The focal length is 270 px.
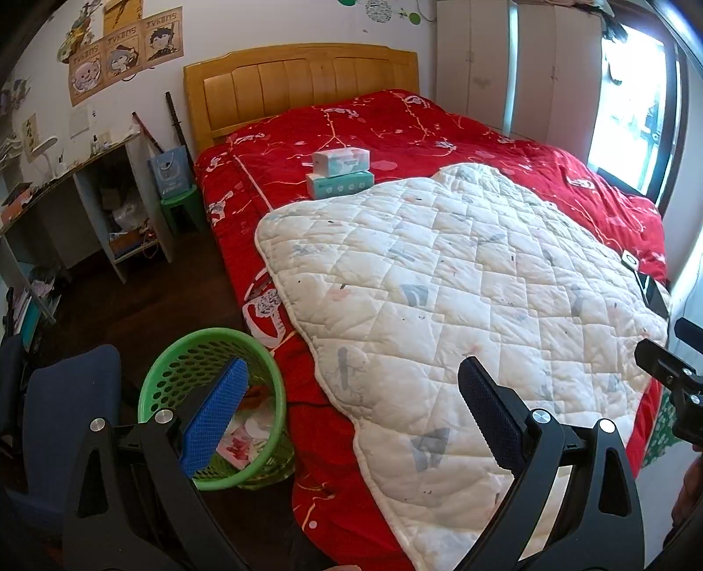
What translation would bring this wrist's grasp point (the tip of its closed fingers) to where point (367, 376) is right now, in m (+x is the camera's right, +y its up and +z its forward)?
(0.014, -0.061, 0.139)

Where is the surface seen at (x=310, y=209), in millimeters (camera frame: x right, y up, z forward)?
(-88, 153, 538)

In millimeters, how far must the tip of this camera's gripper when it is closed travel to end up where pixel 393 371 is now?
152

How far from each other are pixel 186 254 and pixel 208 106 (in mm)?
906

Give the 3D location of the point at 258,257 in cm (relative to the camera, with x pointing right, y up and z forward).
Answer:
(-19.7, 5.4, 53.6)

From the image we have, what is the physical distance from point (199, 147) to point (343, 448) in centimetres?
173.3

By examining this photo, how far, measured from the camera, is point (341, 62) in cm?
140.8

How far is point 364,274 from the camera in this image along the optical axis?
371 millimetres

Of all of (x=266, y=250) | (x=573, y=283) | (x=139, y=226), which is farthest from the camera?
(x=139, y=226)

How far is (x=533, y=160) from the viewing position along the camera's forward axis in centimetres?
101.0

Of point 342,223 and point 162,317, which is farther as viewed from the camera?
point 162,317

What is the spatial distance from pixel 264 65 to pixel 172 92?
1.984 feet

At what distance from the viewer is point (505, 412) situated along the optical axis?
0.070 m

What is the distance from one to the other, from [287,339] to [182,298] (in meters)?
1.009

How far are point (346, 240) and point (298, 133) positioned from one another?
1.018 metres

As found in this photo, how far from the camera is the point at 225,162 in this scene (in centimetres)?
106.0

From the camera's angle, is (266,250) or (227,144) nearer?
(266,250)

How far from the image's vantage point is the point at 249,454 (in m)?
0.405

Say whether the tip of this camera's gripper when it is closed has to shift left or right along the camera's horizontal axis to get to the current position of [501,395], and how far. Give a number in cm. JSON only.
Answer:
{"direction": "right", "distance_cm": 5.0}

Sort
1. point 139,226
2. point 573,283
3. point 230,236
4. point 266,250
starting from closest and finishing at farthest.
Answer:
point 573,283 < point 266,250 < point 230,236 < point 139,226

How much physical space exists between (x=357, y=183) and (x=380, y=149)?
477mm

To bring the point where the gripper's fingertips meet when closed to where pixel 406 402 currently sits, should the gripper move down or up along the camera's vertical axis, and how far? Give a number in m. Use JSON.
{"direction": "down", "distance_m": 0.080}

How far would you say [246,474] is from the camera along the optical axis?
25.8cm

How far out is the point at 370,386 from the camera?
263mm

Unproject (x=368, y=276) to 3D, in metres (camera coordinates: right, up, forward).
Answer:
(0.020, 0.010, 0.367)

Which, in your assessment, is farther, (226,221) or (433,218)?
(226,221)

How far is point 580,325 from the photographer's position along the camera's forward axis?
29.0 cm
